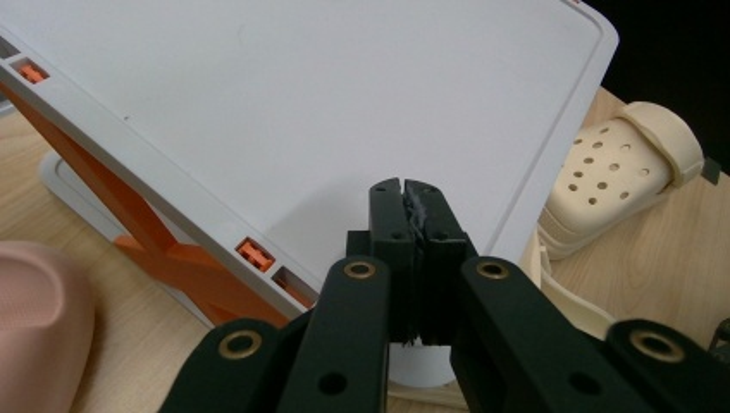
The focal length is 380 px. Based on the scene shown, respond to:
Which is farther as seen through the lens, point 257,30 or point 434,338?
point 257,30

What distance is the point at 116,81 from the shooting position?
0.110 metres

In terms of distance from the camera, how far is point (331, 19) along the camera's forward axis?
0.496ft

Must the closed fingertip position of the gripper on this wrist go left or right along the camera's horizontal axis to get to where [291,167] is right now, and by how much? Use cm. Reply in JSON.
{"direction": "left", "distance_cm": 3.2}

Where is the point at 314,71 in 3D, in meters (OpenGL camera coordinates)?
(-0.018, 0.049, -0.135)

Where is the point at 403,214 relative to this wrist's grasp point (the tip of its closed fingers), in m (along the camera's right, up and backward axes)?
(-0.001, 0.000, 0.026)

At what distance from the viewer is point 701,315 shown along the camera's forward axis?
35.5 cm

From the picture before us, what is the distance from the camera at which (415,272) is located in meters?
0.078

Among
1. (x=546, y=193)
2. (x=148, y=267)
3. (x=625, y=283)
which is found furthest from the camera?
(x=625, y=283)

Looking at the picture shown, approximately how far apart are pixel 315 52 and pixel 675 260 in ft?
1.419

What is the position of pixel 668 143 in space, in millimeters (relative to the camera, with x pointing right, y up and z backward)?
(249, 52, -304)

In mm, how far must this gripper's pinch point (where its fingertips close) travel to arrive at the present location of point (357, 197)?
13

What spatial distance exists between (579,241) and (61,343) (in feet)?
1.178

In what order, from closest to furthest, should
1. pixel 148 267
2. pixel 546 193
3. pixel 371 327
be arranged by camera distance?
pixel 371 327
pixel 546 193
pixel 148 267

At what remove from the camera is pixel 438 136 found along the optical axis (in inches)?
5.35

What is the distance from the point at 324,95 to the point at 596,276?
33.1 cm

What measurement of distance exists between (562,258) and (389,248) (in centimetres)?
32.5

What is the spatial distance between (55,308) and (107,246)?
62 millimetres

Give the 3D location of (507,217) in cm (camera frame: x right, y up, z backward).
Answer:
(4.7, -0.4, -12.5)

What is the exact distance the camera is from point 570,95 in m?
0.170

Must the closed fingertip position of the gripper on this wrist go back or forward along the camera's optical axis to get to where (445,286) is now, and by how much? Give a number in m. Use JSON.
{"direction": "back", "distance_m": 0.034}

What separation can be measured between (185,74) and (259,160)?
3.9 cm

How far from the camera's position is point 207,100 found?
11.6cm

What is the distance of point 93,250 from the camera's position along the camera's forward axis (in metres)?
0.245

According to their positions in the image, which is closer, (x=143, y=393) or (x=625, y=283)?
(x=143, y=393)

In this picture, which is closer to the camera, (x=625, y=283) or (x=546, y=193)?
(x=546, y=193)

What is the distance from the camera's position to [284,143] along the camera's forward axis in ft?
0.381
